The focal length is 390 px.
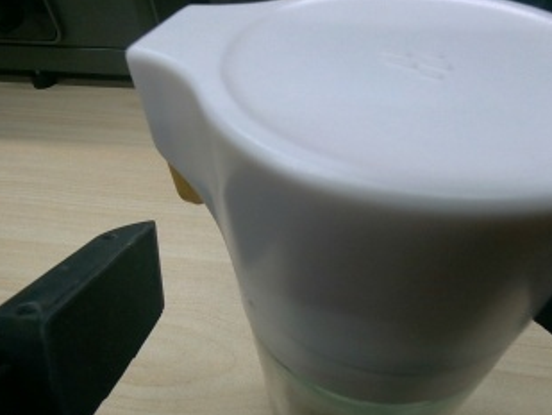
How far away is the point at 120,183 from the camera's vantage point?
11.62 inches

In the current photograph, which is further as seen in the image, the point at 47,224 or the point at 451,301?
the point at 47,224

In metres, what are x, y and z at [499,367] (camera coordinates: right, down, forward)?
(0.109, 0.078, 0.178)

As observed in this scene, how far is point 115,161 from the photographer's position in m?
0.314

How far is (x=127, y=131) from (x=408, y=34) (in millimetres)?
312

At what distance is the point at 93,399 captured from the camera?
0.071 meters

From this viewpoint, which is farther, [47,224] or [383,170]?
[47,224]

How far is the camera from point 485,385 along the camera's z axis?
17.4 cm

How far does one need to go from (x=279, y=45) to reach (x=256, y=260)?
39mm

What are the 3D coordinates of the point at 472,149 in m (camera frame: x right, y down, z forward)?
(0.025, -0.007, 0.048)

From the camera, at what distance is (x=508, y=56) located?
6.5 cm

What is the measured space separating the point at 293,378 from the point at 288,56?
2.71 inches

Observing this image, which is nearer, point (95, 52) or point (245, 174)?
point (245, 174)

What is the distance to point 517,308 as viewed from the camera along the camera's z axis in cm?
5.7

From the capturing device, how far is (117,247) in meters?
0.078

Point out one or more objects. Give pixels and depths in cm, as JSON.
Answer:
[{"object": "white-lidded container", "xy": [415, 174], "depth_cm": 4.4}]

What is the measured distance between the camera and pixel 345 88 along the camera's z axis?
60mm
